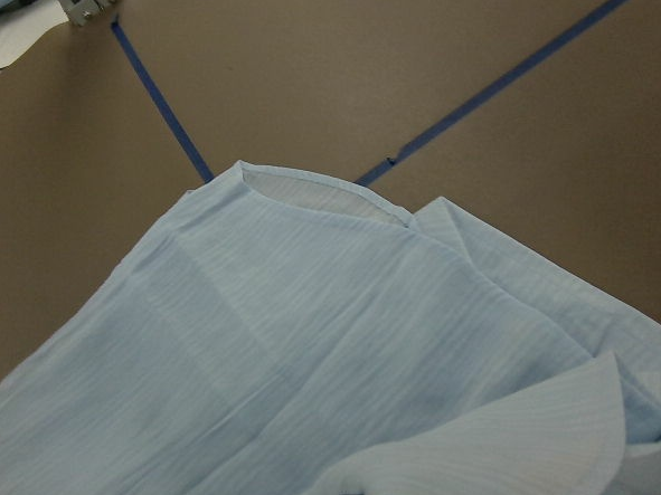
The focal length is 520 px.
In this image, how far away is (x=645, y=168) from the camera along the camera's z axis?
1.131ft

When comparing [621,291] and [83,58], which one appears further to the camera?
[83,58]

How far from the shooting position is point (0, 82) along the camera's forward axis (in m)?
0.578

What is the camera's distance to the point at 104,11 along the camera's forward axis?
571 mm

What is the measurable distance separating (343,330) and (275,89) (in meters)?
0.233

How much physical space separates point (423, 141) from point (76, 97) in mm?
366

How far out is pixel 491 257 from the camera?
13.68 inches

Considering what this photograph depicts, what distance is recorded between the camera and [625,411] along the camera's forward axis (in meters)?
0.292

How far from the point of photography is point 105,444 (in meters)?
0.365

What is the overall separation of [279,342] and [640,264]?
0.779 feet

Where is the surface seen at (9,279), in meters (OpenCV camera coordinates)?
(-0.287, 0.029, 0.457)

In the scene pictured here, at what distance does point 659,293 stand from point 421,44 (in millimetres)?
265

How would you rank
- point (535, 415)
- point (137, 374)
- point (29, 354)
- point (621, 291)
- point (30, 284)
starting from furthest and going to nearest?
point (30, 284)
point (29, 354)
point (137, 374)
point (621, 291)
point (535, 415)

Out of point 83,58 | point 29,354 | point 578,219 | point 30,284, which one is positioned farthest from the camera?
point 83,58

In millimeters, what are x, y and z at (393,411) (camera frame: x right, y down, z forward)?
(39, 102, 323)

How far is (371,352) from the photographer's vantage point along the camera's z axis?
34.1cm

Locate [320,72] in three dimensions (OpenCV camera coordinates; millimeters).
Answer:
(-9, -155, 456)

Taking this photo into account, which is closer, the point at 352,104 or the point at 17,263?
the point at 352,104

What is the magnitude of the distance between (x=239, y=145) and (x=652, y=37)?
32.9 centimetres

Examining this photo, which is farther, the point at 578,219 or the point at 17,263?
the point at 17,263

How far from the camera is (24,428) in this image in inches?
15.30

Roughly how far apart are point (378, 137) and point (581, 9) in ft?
0.617

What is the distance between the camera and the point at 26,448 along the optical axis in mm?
381
